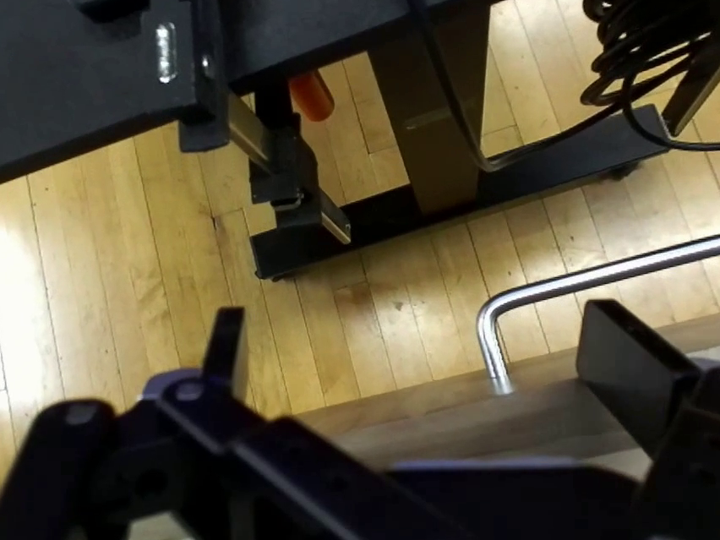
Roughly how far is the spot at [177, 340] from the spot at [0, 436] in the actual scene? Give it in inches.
15.4 inches
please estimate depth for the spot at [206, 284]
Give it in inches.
41.3 inches
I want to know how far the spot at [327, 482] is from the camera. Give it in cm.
8.3 centimetres
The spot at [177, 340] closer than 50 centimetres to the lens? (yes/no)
No
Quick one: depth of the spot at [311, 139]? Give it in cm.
104.9 centimetres
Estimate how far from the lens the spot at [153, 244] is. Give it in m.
1.072 metres
